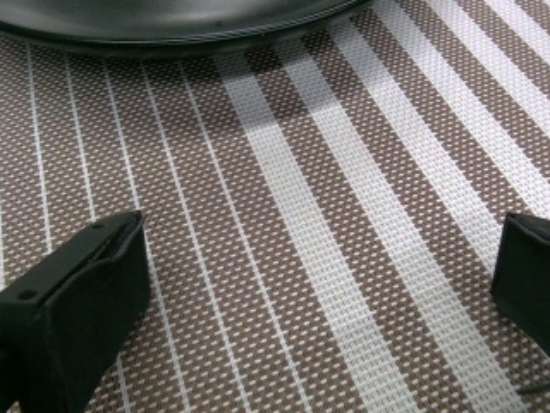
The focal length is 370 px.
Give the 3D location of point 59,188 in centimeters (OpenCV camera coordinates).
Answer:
(-6.5, -0.5, 11.4)

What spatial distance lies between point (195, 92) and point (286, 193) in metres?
0.051

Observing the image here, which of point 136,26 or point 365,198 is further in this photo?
point 136,26

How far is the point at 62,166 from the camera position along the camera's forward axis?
0.118 m

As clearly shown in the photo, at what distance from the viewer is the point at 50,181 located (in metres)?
0.115

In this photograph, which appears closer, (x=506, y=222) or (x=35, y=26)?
(x=506, y=222)

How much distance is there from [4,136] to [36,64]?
33 mm

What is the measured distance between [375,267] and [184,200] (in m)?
0.058

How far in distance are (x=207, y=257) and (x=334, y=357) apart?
42 millimetres

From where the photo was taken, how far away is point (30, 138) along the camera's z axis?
123 mm

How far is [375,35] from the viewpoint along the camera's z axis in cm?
14.2

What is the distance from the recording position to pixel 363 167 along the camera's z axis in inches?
4.50

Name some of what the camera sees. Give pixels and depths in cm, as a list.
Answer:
- brown-and-white striped woven placemat [310, 198]: 11.0 cm

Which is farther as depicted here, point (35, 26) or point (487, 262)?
point (35, 26)

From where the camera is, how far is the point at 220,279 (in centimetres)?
9.9

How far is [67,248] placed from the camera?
0.070 m

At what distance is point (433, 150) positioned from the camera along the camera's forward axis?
0.116 m

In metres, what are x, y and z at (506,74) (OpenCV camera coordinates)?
(0.083, -0.047, 0.131)
